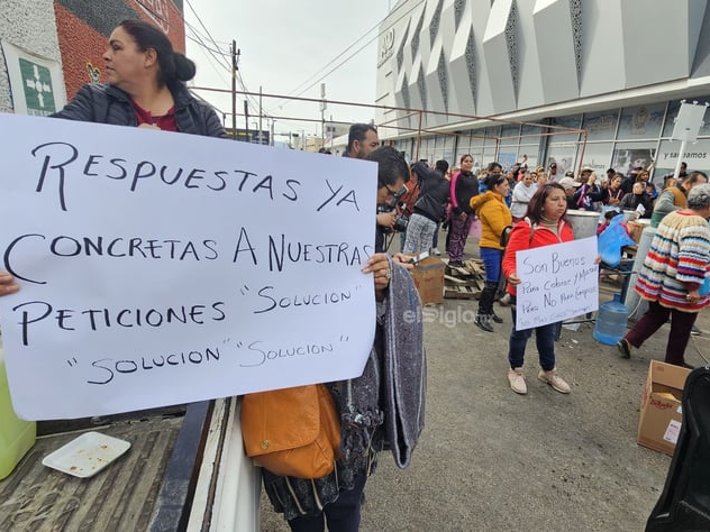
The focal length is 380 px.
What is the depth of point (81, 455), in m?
0.978
